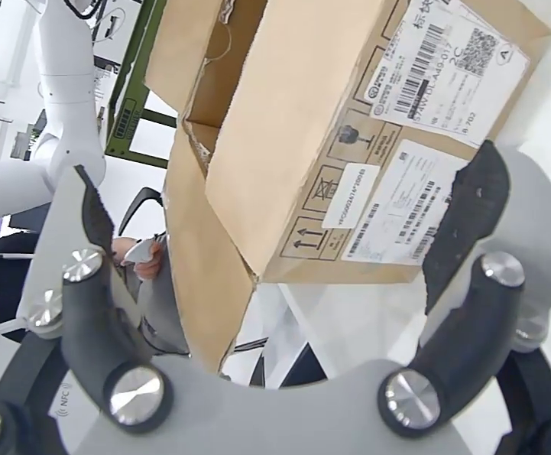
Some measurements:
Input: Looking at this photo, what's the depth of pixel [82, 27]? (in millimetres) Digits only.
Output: 508
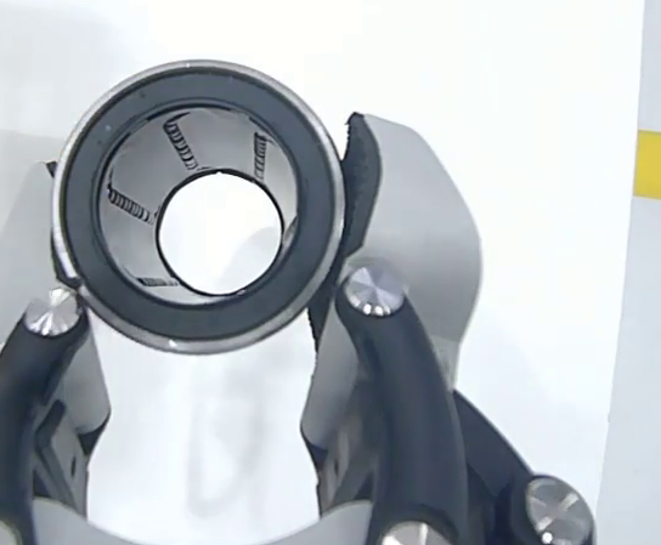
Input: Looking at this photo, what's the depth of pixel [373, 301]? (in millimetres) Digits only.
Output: 86
